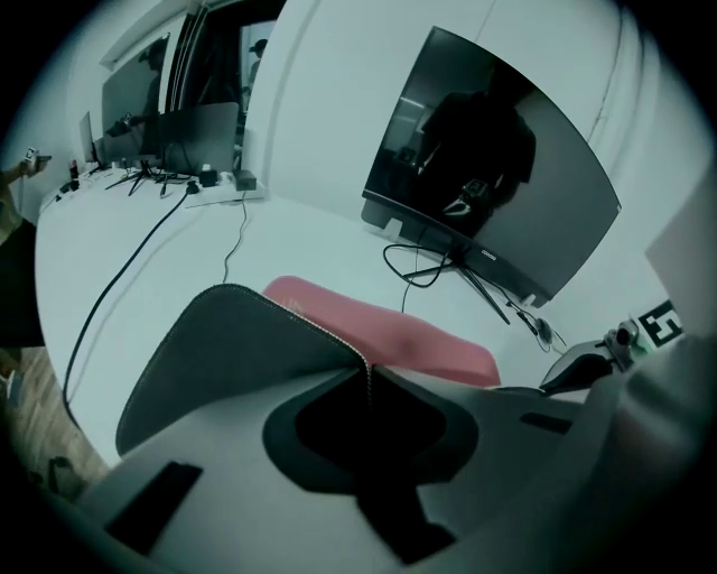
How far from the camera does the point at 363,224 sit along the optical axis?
0.47 m

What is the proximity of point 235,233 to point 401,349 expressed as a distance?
35.1 centimetres

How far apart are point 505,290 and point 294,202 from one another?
29.68 inches

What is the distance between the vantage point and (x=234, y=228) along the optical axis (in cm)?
28.2

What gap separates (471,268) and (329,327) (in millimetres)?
446

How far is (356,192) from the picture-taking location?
18.25 inches

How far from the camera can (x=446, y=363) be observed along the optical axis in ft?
0.72

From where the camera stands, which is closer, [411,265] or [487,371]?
[487,371]

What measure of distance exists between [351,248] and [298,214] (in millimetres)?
174

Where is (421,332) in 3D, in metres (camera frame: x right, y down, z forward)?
(0.094, 0.074, 0.247)

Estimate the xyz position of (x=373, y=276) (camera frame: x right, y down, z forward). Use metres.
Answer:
(0.024, -0.016, 0.313)

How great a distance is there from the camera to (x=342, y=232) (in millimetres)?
396

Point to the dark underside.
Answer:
[207,358]

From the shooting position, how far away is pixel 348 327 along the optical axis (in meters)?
0.21

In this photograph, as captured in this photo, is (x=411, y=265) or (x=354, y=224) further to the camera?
(x=354, y=224)

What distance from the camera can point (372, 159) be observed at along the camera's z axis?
1.334 ft

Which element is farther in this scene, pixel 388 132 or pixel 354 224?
pixel 354 224

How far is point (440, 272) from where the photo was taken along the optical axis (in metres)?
0.42
